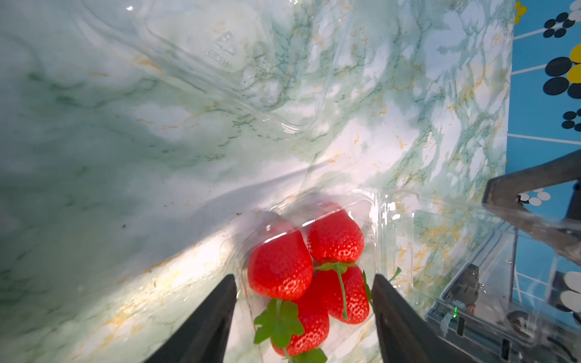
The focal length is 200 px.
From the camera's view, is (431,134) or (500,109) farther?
(500,109)

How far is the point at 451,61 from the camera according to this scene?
18.1cm

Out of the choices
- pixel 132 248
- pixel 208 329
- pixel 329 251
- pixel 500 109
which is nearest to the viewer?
pixel 208 329

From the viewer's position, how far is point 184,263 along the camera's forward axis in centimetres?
10.3

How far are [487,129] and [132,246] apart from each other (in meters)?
0.345

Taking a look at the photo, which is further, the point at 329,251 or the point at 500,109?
the point at 500,109

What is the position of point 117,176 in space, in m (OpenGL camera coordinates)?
(-0.076, -0.002, -0.084)

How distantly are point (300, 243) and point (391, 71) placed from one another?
0.424ft

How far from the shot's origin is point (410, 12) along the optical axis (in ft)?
0.478

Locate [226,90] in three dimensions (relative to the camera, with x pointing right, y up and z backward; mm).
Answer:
(-35, 36, -98)

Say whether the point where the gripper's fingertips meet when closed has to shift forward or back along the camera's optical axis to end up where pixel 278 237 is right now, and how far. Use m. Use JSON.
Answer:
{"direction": "forward", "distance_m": 0.028}

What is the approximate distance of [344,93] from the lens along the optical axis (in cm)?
13.2

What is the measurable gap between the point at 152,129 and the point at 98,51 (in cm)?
3.0

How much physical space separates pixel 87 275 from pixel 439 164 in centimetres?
26.3

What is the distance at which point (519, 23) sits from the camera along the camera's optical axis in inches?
9.01

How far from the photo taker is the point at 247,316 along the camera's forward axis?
0.126 metres

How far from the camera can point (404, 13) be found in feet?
0.471

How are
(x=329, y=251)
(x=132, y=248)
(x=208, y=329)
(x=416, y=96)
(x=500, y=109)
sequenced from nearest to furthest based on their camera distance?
(x=208, y=329) → (x=132, y=248) → (x=329, y=251) → (x=416, y=96) → (x=500, y=109)

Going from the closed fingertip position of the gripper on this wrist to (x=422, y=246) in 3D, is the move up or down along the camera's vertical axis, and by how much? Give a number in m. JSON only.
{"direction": "down", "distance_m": 0.030}

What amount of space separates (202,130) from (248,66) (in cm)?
3.7

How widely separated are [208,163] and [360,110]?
0.103 meters

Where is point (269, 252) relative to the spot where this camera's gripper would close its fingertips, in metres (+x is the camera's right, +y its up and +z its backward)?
(-0.017, 0.008, -0.018)

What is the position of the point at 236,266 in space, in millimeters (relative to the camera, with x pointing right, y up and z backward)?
(-37, -52, -117)

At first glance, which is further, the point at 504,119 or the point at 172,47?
the point at 504,119

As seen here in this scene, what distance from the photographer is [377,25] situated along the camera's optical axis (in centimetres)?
13.4

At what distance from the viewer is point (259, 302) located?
12.8 centimetres

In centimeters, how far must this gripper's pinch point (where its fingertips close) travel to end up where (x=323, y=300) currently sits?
3.7
